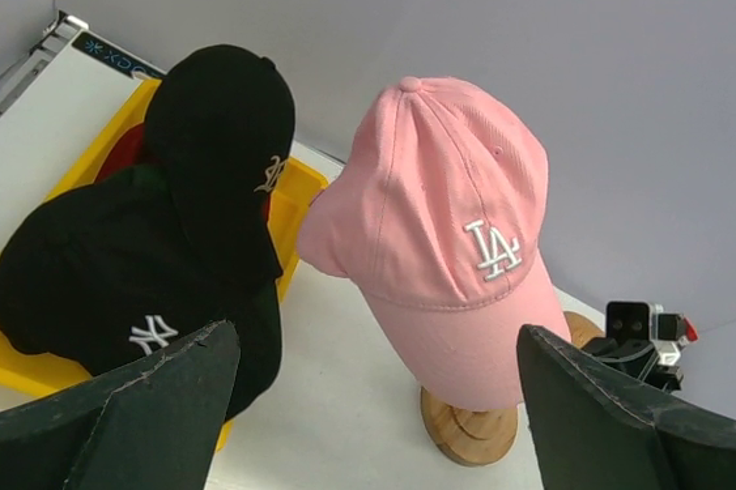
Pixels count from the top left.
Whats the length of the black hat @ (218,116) approximately 21.6 centimeters
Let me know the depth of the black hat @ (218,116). approximately 46.6 centimeters
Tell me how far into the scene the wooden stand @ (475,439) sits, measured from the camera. approximately 67.3 centimeters
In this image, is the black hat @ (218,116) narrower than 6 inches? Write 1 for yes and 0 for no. 1
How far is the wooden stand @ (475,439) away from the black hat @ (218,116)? approximately 49.3 centimeters
